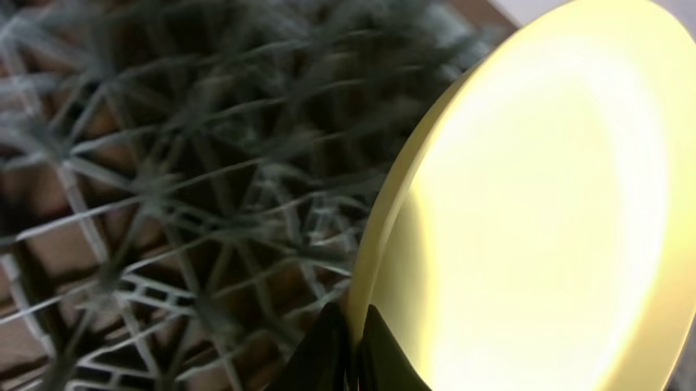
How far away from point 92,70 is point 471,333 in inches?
9.97

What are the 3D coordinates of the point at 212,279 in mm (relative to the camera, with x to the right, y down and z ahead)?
(-94, 57, 239)

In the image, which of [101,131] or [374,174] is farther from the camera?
[374,174]

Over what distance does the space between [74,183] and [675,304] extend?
32.1 centimetres

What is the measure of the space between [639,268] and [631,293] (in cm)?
1.3

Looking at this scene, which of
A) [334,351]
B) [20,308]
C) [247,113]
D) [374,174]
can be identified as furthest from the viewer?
[374,174]

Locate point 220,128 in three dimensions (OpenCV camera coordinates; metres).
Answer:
(-0.092, -0.048, 0.249)

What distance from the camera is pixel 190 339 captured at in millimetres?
230

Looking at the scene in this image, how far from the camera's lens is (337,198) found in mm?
292

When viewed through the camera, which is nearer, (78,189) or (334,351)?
(334,351)

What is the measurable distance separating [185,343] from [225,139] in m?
0.139

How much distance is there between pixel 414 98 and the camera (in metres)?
0.342

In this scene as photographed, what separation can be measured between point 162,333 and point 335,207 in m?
0.149

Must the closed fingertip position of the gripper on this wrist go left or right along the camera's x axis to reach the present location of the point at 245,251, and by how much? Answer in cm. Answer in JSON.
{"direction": "left", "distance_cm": 7.4}

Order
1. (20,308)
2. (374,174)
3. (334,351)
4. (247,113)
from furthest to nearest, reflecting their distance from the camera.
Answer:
(374,174) → (247,113) → (20,308) → (334,351)

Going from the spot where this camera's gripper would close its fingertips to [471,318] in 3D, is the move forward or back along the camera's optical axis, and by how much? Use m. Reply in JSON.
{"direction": "forward", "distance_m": 0.039}

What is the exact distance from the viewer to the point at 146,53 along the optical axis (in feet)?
0.749

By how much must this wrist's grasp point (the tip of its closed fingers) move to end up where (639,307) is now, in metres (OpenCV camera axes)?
(0.139, 0.020, 0.071)

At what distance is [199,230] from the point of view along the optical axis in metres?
0.237

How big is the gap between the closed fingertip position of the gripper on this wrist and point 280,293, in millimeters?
179

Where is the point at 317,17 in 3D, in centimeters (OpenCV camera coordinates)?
(-2.8, -14.9, 29.5)

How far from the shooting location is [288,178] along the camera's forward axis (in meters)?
0.272

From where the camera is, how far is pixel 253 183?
258 mm

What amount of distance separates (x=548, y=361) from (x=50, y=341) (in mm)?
258

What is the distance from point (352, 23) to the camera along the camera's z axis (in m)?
0.313

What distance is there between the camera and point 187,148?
0.779ft
